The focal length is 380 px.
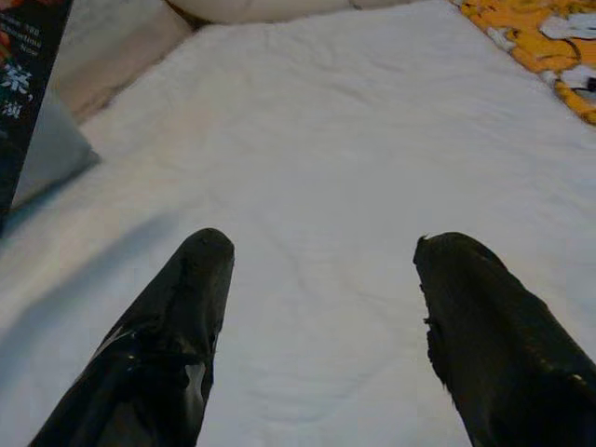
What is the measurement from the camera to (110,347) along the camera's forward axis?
0.061 meters

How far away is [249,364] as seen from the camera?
0.263 meters

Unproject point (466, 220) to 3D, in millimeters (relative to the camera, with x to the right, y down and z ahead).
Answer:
(155, -2, 342)

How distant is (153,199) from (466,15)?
77.0 centimetres

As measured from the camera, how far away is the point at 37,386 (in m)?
0.266

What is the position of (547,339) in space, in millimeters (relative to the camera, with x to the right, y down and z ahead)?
(40, 19, 60)

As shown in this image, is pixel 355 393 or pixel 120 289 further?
pixel 120 289

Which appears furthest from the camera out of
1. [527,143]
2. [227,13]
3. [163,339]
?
[227,13]

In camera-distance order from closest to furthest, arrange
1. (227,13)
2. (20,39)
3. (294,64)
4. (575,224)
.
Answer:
(20,39) < (575,224) < (294,64) < (227,13)

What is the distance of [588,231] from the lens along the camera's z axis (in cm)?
31.4

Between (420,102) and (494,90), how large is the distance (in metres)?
0.107

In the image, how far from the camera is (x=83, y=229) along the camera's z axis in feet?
1.286

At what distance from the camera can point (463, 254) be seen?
84mm

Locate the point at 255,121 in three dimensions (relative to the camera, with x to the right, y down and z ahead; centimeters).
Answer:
(-6.0, -14.8, 55.1)

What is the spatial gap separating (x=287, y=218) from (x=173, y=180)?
0.166 meters

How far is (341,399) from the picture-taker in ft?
0.790

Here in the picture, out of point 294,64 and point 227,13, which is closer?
point 294,64

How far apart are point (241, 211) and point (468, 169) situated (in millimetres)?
247

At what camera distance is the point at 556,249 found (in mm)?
304

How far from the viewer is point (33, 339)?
0.963 ft

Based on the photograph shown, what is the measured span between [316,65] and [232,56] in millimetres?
214

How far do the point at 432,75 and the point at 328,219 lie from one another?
375 mm

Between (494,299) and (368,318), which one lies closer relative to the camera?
(494,299)
